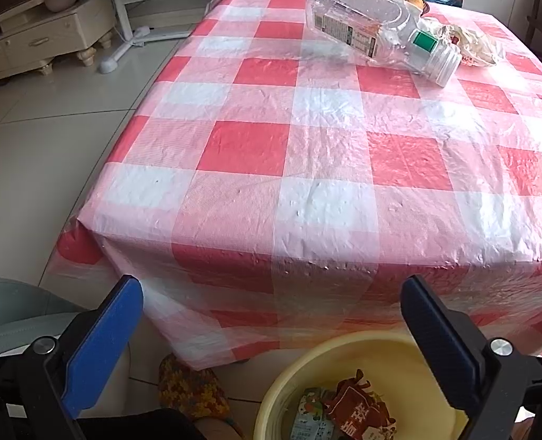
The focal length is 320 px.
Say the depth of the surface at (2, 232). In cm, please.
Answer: 70 cm
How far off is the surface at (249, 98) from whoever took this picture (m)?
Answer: 0.25 m
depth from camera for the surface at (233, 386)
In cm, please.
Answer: 50 cm
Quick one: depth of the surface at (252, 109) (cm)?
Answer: 24 cm
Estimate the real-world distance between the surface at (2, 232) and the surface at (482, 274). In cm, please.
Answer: 105 cm
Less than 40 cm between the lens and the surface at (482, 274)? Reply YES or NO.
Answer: YES
